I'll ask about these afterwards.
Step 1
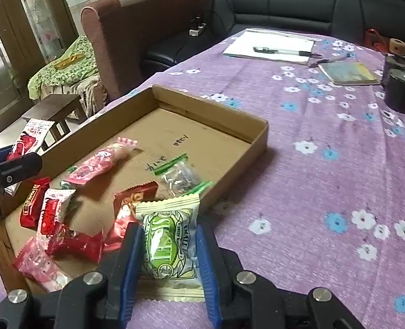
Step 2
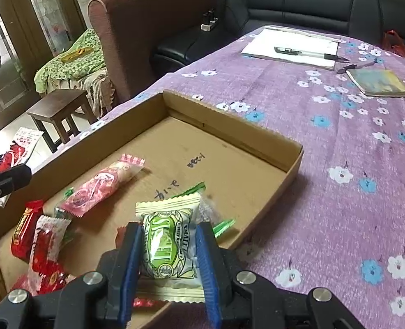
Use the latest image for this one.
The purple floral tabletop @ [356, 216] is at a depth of 19.8 cm.
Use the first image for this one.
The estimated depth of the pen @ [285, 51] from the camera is 49.8 cm.
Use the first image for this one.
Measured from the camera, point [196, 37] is 141.3 cm away.
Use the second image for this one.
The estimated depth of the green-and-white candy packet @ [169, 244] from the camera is 10.9 cm.
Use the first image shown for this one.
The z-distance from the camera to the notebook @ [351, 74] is 39.7 cm.
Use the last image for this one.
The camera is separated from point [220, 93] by 36.4 cm.
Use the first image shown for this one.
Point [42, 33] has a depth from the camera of 237.1 cm.
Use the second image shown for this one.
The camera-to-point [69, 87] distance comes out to 173.5 cm.
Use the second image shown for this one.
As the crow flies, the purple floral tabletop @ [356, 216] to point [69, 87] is 205.0 cm.
